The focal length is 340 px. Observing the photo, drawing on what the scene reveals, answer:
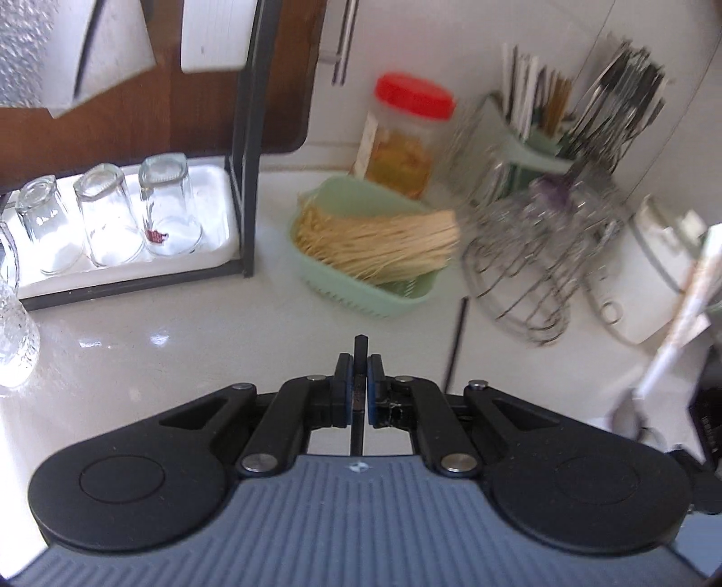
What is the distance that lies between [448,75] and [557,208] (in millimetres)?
225

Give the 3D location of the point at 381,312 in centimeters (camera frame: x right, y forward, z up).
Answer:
(1.8, 29.7, -2.4)

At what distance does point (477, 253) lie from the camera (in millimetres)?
420

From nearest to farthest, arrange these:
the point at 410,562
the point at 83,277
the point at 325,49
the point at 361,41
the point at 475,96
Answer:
the point at 410,562 → the point at 83,277 → the point at 325,49 → the point at 361,41 → the point at 475,96

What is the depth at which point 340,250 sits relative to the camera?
292mm

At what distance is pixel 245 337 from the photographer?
272 mm

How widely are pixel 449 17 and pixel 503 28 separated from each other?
90 mm

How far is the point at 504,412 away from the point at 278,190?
383 mm

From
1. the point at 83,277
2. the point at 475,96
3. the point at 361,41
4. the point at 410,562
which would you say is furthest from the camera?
the point at 475,96

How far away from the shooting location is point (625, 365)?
38.0 cm

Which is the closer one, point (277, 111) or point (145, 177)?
point (145, 177)

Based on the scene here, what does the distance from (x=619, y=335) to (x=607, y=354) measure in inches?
2.27

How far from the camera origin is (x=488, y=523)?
42 mm

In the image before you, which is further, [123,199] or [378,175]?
[378,175]

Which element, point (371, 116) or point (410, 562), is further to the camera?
point (371, 116)

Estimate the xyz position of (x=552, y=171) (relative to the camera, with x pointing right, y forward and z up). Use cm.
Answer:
(27.8, 41.4, 16.4)

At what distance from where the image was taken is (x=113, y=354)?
22.2 cm

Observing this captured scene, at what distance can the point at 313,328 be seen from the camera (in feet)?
0.973

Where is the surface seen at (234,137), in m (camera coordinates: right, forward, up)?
(-0.106, 0.255, 0.126)

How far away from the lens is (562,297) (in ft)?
1.401

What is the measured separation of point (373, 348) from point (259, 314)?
0.106 m

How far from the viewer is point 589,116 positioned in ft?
1.366

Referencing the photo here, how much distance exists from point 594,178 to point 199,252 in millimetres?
517
